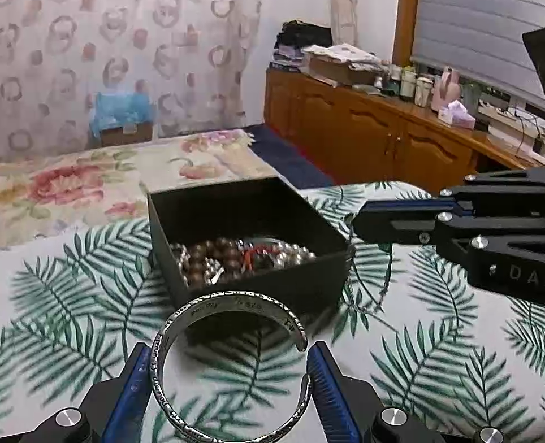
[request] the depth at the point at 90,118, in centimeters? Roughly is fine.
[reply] Maybe 181 cm.
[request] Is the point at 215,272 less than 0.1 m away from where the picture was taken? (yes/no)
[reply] No
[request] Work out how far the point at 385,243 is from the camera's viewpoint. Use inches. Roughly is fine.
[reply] Around 7 in.
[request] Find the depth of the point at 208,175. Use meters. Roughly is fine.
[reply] Estimated at 1.16 m.
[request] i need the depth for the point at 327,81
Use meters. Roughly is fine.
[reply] 1.83 m from the camera.
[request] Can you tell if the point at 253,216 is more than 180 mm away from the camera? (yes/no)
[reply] Yes
